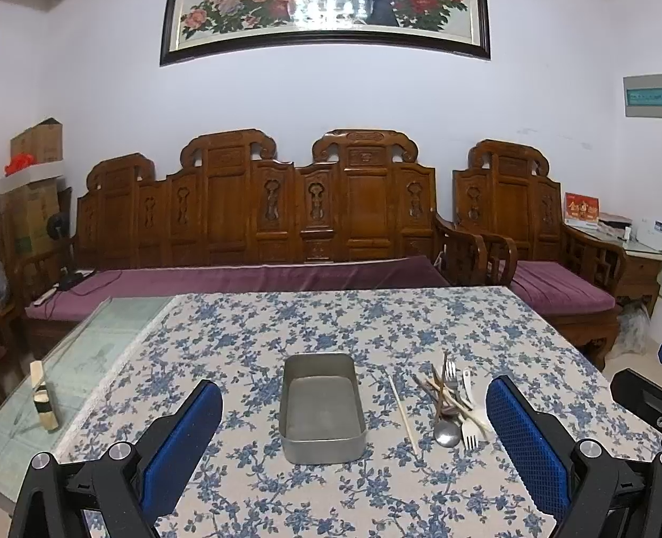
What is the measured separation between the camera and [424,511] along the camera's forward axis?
317mm

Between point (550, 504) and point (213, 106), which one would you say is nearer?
point (550, 504)

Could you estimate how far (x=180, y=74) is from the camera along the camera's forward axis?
1.435 meters

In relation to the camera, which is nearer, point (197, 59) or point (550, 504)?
point (550, 504)

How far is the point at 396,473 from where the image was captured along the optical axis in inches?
15.04

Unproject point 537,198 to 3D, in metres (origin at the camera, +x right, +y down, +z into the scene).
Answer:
(1.151, -0.418, 1.552)

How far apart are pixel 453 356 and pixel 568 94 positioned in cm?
190.0

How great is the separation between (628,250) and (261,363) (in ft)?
5.806

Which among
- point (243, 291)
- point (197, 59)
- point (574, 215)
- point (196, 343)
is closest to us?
point (196, 343)

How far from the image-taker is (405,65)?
4.691 feet

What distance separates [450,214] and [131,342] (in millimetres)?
1571

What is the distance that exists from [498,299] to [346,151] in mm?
1040

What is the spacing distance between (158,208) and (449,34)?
5.986 feet

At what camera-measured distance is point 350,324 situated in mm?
789

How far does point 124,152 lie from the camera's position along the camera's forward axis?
1.560 metres

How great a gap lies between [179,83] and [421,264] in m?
1.618

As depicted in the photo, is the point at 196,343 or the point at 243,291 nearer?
the point at 196,343

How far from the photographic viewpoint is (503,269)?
1173mm

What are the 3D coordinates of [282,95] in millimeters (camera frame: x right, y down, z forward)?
(-257, -885, 1492)

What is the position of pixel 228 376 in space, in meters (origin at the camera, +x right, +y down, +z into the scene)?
(-0.206, 0.209, 0.600)

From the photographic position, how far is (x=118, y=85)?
1.426 meters

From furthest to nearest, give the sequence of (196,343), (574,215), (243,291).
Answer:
(574,215) → (243,291) → (196,343)

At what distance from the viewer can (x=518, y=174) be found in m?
1.543
